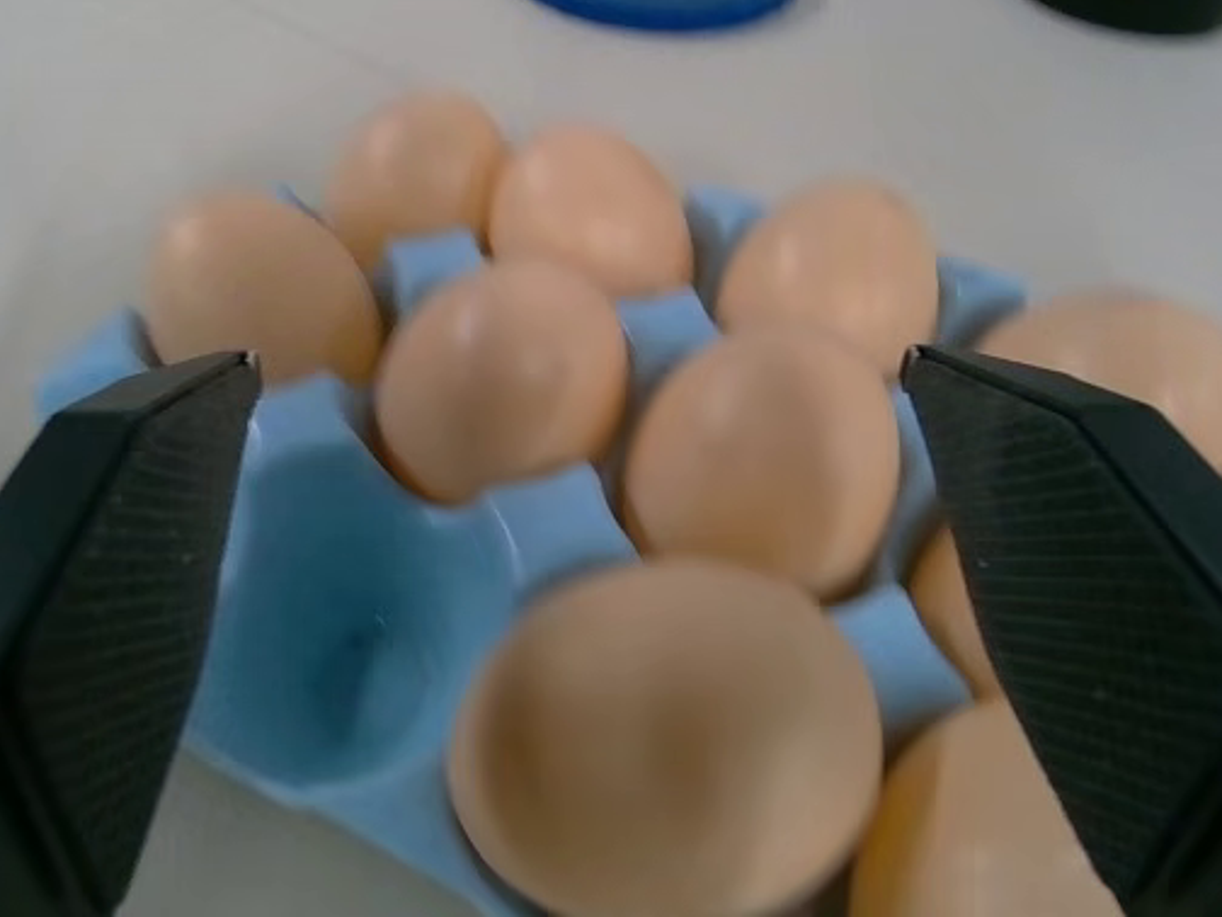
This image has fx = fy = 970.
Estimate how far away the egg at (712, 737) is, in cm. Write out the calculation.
True span ≈ 5.1 cm
Opposite edges: (457, 737), (881, 737)
Apparent span = 881 - 457 = 424 px
Distance from the camera = focal length * true span / apparent span = 970 * 5.1 / 424 = 11.7 cm
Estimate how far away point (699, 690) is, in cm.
11.2
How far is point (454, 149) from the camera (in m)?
0.218
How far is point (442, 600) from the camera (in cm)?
15.0
